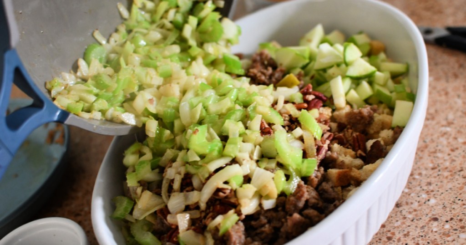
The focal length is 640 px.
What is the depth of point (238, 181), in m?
0.336
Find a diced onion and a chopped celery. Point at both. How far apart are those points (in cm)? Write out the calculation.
Diced onion: at (216, 181), depth ≈ 33.6 cm
Chopped celery: at (287, 150), depth ≈ 34.5 cm
Difference in the image plane ≈ 4.1 cm
Depth difference = 34.5 - 33.6 = 0.9 cm
Straight-line distance = √(difference in the image plane² + depth difference²) = √(4.1² + 0.9²) = 4.2 cm
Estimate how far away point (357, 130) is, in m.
0.392
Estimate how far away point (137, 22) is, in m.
0.430
